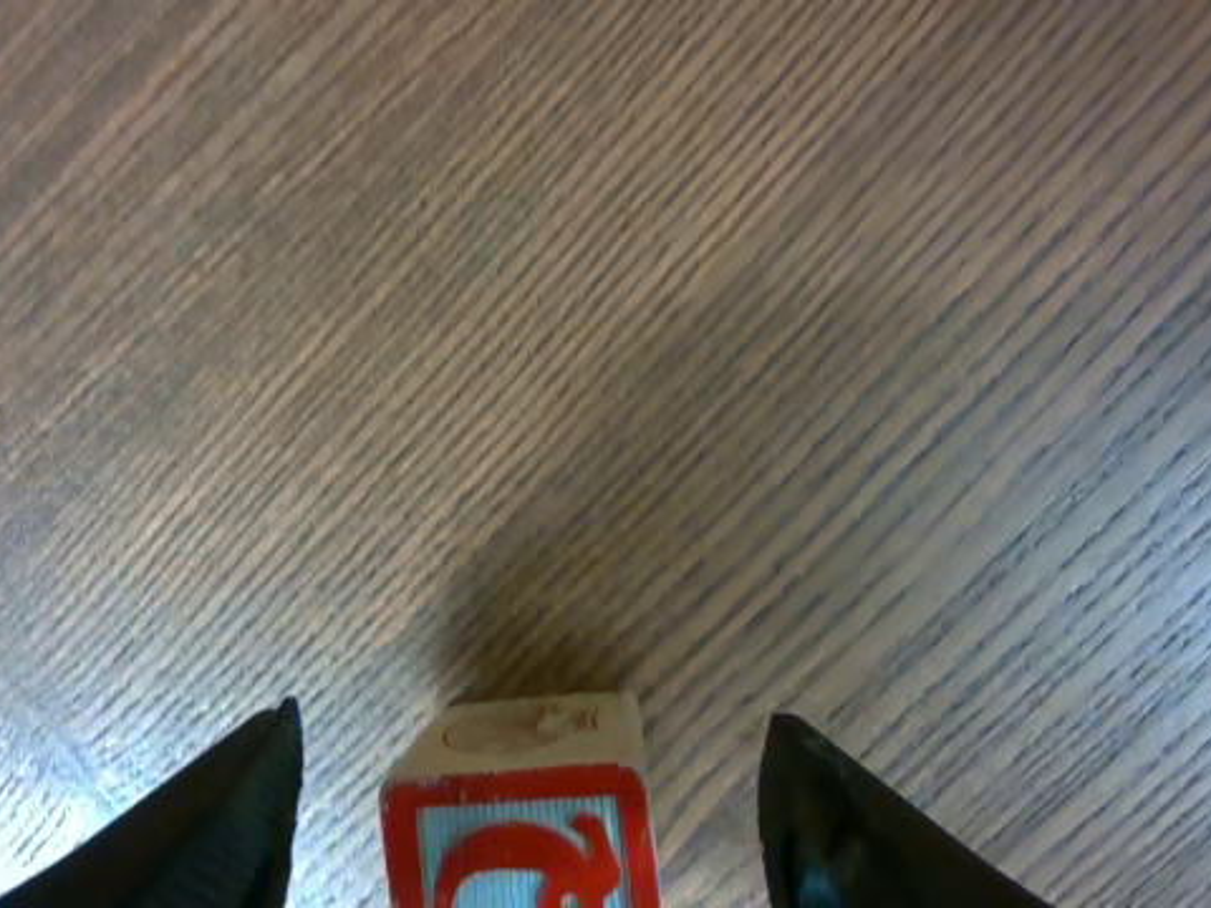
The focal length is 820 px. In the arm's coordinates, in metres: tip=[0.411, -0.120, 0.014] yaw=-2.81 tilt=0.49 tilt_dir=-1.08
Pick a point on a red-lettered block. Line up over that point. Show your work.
Red-lettered block: pixel (518, 831)
Where the gripper would land: (527, 752)
Gap right in the image ≈ 0.000 m
Gap up in the image ≈ -0.006 m
Image right, in the arm's axes = (cos(yaw), sin(yaw)) = (cos(-2.81), sin(-2.81)) = (-0.946, -0.326)
Image up, in the arm's axes = (-sin(yaw), cos(yaw)) = (0.326, -0.946)
Move = gap right × image right + gap up × image up = 0.000 × (-0.946, -0.326) + (-0.006) × (0.326, -0.946) = (-0.002, 0.006) m
Target = tip + move = (0.411, -0.120) + (-0.002, 0.006) = (0.409, -0.114) m
Distance to move = √((-0.002)² + 0.006²) = 0.006 m
Lined up already (within 0.02 m)? 0.006 < 0.02, so yes
